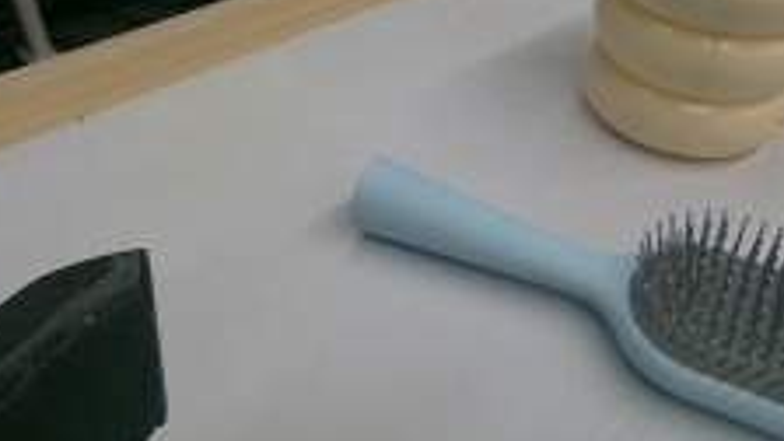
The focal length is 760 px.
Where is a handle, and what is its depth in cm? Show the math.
Location: (414, 211)
Edge pixels: (357, 187), (595, 289)
Size in the image = sqrt((595 - 357)**2 + (289 - 187)**2) = 259 px
Physical size ~ 9.9 cm
Depth = focal length * physical size / size in the image = 760 * 9.9 / 259 = 29.1 cm
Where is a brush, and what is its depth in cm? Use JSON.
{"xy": [757, 320], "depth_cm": 25.2}
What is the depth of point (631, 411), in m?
0.258
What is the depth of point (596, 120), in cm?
38.4
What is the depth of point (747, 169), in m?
0.361
